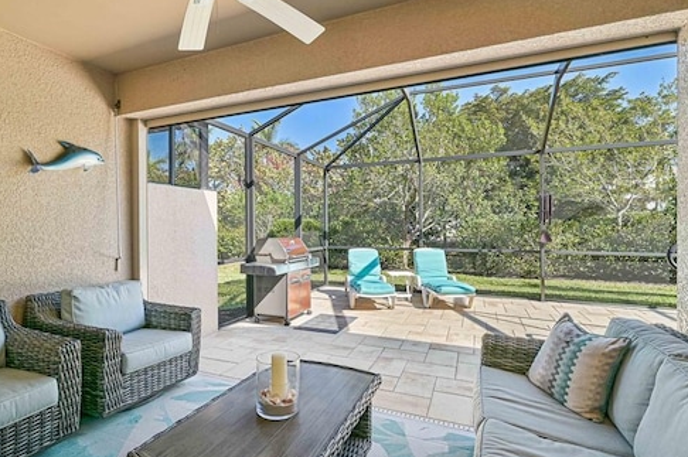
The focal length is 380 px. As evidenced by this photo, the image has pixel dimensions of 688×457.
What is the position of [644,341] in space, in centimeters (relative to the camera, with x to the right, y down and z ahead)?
(140, 54, 190)

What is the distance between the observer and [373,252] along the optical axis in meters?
6.57

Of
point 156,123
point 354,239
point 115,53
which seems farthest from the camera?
point 354,239

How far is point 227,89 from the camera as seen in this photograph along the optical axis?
3.15 meters

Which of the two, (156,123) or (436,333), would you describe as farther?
(436,333)

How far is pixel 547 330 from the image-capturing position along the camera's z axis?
497 centimetres

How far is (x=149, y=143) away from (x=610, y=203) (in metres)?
6.77

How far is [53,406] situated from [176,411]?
0.82 m

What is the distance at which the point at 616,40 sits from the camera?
8.29ft

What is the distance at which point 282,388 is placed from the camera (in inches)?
68.8

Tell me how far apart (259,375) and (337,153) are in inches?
234

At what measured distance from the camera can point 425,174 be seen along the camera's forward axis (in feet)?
24.1

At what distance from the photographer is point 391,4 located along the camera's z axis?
2671 mm

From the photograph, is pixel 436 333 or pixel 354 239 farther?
pixel 354 239

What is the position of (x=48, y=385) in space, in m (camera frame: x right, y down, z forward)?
(-1.75, 0.93, 2.04)

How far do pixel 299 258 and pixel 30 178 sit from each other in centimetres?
331

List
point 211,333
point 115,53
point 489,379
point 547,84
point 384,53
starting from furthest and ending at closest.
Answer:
1. point 547,84
2. point 211,333
3. point 115,53
4. point 384,53
5. point 489,379

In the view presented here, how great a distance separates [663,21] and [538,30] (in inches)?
24.4

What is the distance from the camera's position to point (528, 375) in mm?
2326

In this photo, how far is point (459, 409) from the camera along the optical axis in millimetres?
2878

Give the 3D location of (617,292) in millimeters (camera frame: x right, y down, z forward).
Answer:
(4230, 1002, 6266)

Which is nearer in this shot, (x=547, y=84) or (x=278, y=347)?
(x=278, y=347)

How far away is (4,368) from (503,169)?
23.5ft
